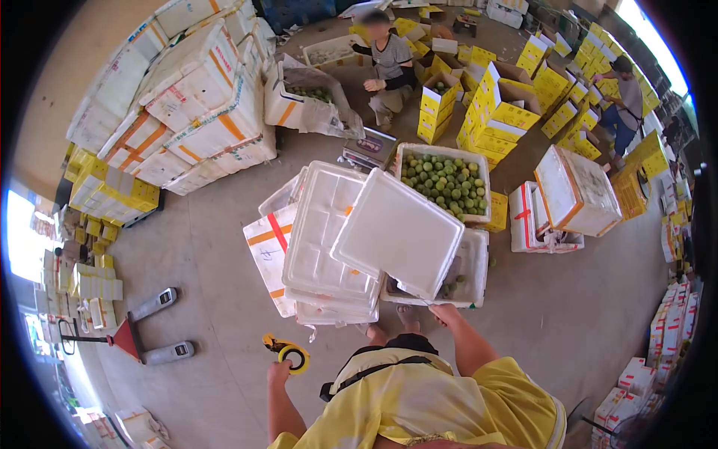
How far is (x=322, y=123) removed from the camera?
144.5cm

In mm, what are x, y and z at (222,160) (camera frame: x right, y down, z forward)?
(-926, -419, 1309)

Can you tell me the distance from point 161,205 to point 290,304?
159.7cm

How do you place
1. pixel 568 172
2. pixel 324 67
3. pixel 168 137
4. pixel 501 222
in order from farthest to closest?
1. pixel 324 67
2. pixel 501 222
3. pixel 168 137
4. pixel 568 172

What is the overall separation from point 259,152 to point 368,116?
0.79 metres

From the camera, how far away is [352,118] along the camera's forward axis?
149.5 centimetres

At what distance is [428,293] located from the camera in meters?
1.08

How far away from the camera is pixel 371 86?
124.3cm

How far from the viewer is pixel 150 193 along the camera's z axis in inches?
55.05

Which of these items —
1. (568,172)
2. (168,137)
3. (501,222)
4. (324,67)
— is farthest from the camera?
(324,67)

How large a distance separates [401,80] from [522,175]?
1.38m

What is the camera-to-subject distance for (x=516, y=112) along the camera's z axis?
0.78 meters

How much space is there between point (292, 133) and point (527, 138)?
2186 millimetres

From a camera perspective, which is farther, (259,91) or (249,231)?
(259,91)

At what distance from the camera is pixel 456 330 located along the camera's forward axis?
57.0 cm

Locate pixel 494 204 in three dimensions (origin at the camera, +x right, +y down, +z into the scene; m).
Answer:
(0.885, -0.118, 1.305)

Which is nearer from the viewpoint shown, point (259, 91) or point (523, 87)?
point (523, 87)

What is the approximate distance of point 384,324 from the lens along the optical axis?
1.29m

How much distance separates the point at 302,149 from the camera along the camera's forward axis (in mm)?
1655

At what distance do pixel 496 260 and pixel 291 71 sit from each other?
1.90m

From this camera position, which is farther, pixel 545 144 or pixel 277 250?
pixel 545 144

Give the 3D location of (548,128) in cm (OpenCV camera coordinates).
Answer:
(166.6, -82.4, 136.3)

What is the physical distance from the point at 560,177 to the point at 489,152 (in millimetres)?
475
